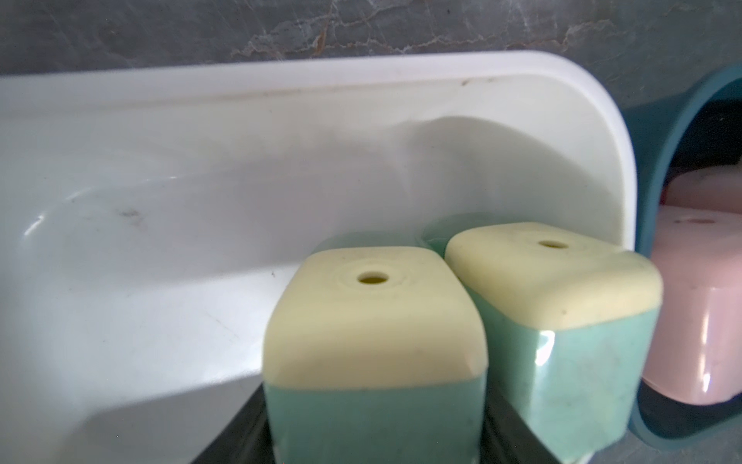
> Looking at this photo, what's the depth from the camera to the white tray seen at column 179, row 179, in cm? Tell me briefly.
11.2 cm from the camera.
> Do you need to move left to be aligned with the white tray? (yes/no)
Yes
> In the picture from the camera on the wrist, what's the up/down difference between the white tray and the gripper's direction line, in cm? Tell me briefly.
5.4 cm up relative to the gripper axis.
